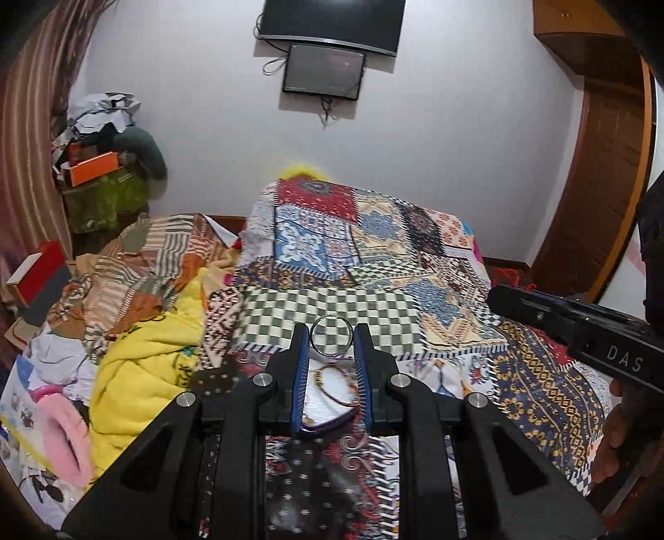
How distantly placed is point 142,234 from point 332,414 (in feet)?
3.09

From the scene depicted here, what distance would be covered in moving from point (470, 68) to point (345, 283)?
157.4 cm

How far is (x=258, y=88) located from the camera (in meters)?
1.07

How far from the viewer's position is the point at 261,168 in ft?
4.42

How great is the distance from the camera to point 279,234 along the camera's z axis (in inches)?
21.92

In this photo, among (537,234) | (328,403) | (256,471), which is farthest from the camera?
(537,234)

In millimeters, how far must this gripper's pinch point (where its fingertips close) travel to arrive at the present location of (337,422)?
145

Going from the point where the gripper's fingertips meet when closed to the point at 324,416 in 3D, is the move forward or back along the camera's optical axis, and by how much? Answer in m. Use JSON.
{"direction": "forward", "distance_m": 0.084}

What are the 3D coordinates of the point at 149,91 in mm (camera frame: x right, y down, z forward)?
(-1081, -1036, 923)

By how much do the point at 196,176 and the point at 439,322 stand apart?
1498 mm

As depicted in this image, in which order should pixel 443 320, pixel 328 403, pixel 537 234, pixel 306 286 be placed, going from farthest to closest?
pixel 537 234 → pixel 306 286 → pixel 443 320 → pixel 328 403

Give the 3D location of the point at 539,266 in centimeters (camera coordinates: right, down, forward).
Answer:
(183.7, -1.1, 172.3)

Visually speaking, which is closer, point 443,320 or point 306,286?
point 443,320

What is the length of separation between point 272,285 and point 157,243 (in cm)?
58.6

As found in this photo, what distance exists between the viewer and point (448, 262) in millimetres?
721

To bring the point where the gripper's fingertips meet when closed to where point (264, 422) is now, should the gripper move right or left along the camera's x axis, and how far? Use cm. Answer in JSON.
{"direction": "left", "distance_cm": 2.0}

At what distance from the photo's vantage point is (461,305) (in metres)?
0.50

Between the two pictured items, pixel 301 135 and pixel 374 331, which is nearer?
pixel 374 331

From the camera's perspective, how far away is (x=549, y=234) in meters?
1.60

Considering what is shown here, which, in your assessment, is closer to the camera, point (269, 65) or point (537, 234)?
point (269, 65)

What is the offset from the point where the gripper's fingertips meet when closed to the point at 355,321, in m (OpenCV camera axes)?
(0.031, 0.039, 0.214)

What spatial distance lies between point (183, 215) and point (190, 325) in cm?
64.0

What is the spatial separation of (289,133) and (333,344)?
1.27 m

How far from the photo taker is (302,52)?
93.3cm

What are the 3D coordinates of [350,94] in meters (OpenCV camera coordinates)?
(0.090, -0.883, 1.087)

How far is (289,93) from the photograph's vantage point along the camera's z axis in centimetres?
111.4

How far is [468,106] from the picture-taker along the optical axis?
3.885 feet
